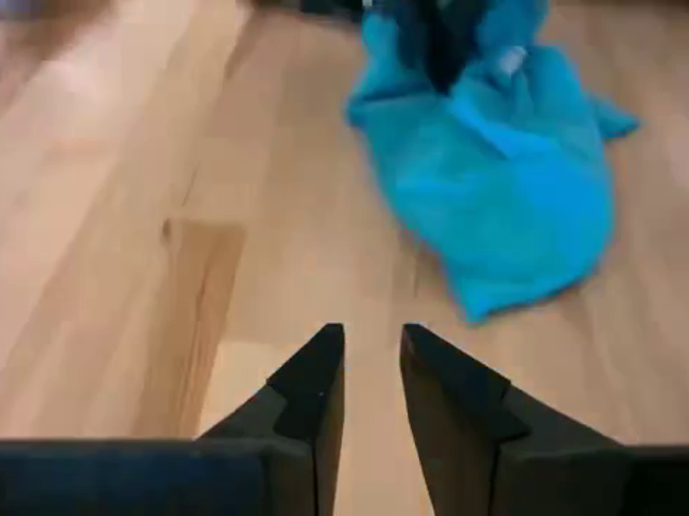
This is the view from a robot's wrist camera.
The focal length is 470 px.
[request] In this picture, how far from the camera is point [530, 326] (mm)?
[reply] 243 millimetres.
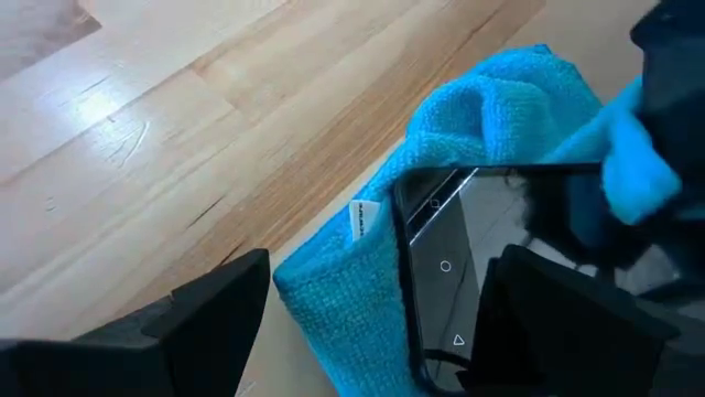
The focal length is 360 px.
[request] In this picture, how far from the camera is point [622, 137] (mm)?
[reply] 124 millimetres.
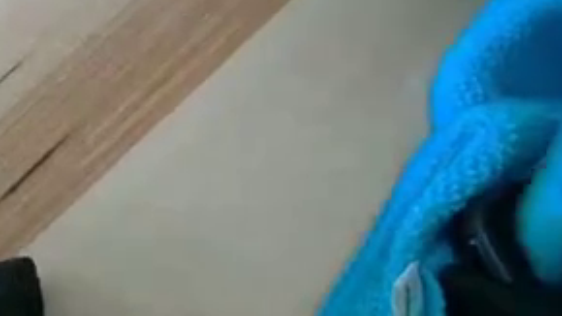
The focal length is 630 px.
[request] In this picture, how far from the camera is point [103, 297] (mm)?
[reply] 113 millimetres.
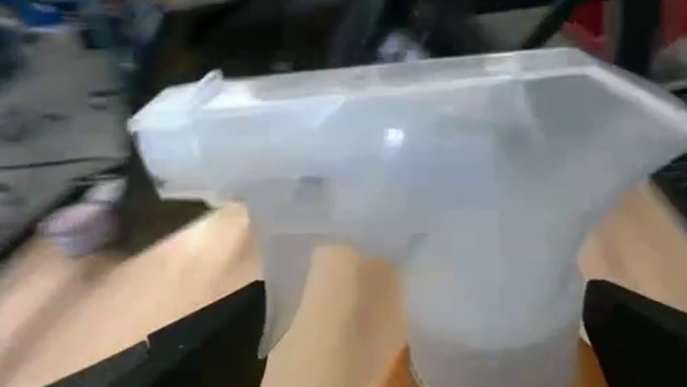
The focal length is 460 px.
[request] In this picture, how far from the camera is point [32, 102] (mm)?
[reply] 3924 millimetres.
